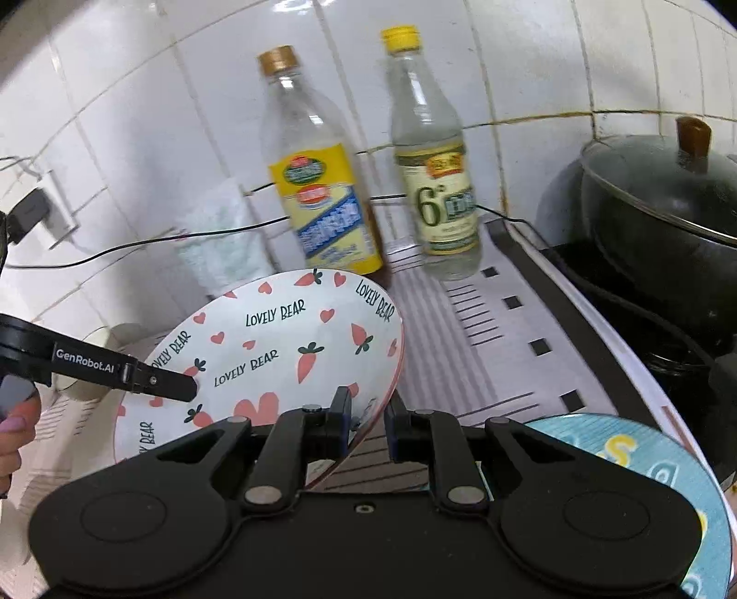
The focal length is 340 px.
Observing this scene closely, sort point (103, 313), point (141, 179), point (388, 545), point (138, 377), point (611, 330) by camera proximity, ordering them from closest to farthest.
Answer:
point (388, 545), point (138, 377), point (611, 330), point (141, 179), point (103, 313)

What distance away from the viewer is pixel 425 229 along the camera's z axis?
309 mm

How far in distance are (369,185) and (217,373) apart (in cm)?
25.2

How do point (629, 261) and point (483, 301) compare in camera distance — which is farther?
point (483, 301)

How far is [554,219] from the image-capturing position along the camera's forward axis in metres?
0.392

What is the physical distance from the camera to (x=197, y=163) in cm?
31.8

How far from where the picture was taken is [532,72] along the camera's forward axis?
280 millimetres

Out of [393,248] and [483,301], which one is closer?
[483,301]

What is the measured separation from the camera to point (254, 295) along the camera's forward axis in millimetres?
245

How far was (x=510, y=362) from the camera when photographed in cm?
23.9

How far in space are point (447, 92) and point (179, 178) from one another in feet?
1.006

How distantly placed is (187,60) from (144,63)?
5.4cm

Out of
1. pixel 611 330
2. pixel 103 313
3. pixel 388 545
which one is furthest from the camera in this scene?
pixel 103 313

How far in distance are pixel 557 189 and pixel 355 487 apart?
0.407 meters

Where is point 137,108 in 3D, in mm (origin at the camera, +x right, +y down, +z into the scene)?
(-246, -228, 264)

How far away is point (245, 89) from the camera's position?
27.8 centimetres

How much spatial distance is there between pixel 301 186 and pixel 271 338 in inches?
5.36

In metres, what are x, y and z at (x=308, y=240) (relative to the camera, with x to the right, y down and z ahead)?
(-0.051, -0.072, 0.315)

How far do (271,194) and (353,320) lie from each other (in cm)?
22.1

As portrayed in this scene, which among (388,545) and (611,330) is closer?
(388,545)

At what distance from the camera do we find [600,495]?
4.8cm

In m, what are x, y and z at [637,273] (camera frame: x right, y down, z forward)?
(0.225, -0.035, 0.214)

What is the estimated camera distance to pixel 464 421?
0.708 ft
